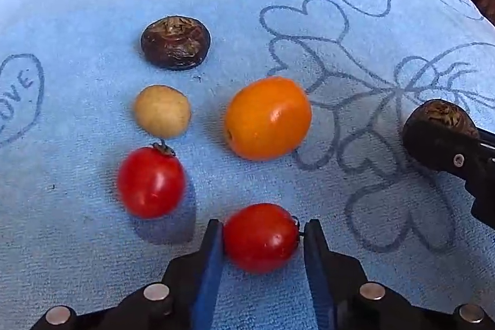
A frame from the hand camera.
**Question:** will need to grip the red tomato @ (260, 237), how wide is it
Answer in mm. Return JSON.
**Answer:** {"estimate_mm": 27}

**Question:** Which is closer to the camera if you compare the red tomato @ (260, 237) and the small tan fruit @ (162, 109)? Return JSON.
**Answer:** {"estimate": "red tomato"}

